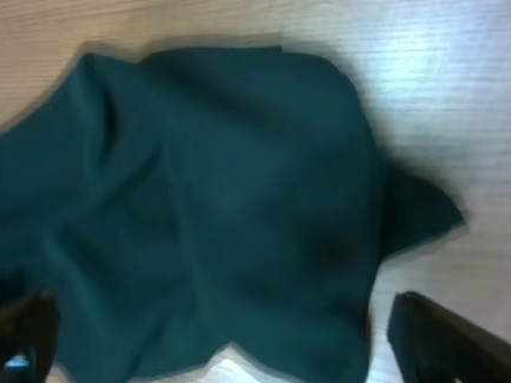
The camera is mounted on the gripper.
- Looking at this photo, what's the depth of the fabric at (192,200)? No need to be exact.
- About 263 mm
- Which direction, left or right, aligns the end effector with the fabric at (192,200)?
- Left
